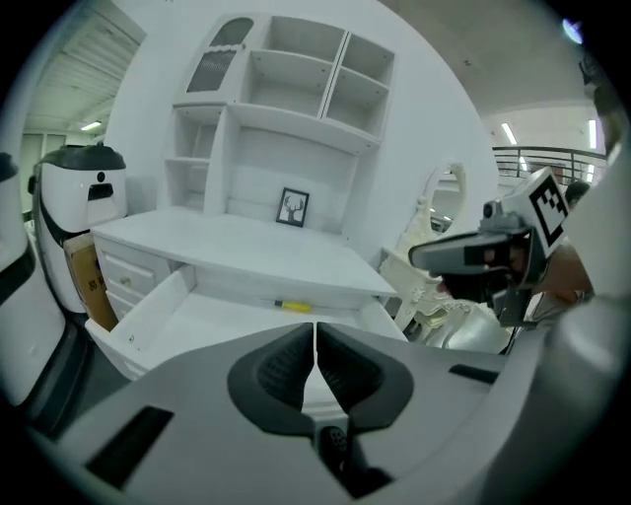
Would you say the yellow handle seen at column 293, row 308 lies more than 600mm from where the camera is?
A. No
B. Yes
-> A.
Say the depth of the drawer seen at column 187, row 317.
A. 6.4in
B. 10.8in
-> B.
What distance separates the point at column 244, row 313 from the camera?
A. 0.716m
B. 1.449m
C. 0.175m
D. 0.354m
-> D.
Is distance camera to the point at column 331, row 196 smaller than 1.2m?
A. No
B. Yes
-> B.
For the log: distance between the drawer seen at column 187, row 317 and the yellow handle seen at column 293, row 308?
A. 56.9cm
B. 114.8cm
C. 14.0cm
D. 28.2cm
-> D.
